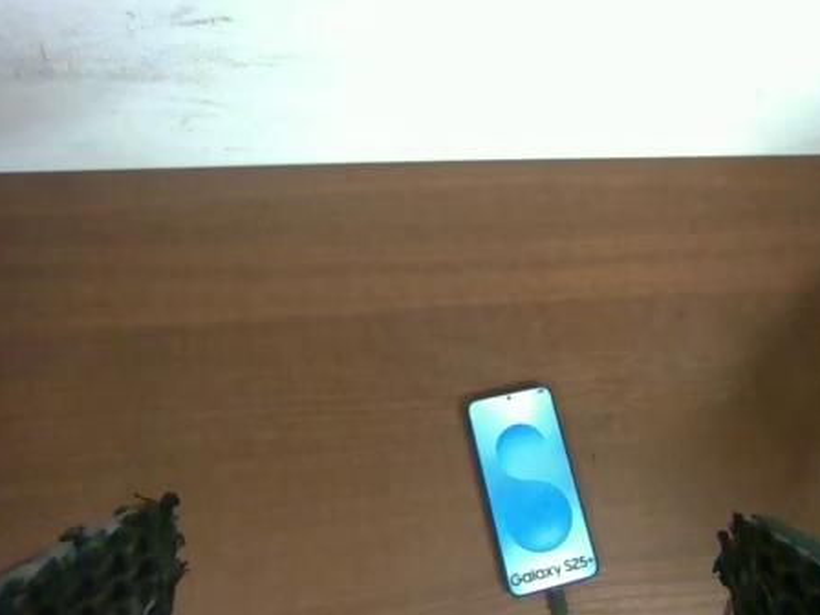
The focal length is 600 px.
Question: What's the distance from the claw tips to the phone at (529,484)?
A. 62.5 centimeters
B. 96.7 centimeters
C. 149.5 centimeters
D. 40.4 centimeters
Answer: D

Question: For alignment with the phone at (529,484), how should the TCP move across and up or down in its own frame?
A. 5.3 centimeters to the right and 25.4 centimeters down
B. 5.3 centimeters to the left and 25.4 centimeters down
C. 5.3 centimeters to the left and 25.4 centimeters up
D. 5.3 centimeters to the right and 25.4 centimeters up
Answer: A

